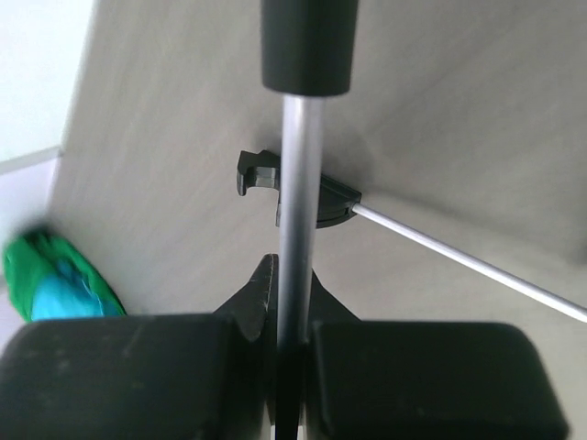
estimated depth of the spot at (x=45, y=393) (centimeters) = 3.1
dist the spot at (x=178, y=236) to the spot at (x=9, y=117) (centimeters) = 18.4
camera-to-spot at (x=385, y=285) distance (centimeters) = 20.4
